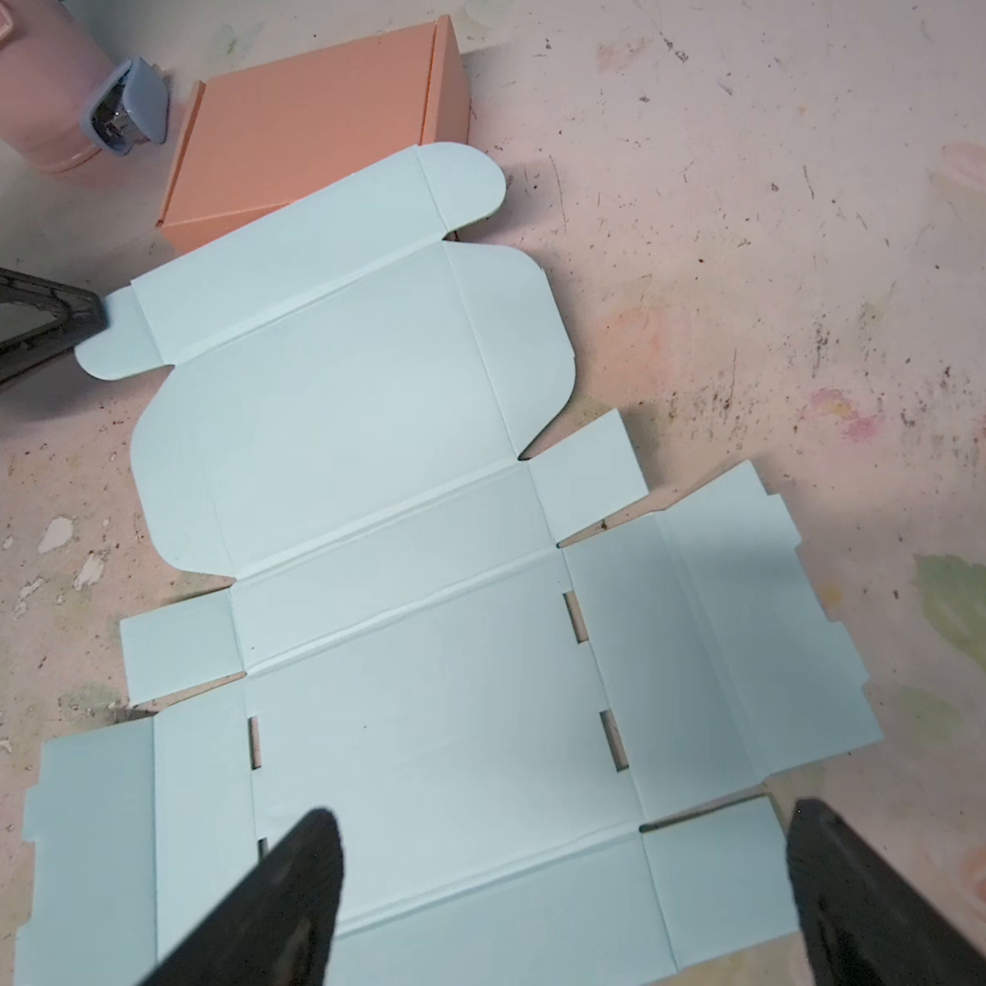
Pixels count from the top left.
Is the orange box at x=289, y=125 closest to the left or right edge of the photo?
left
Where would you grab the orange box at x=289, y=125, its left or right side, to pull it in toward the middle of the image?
right
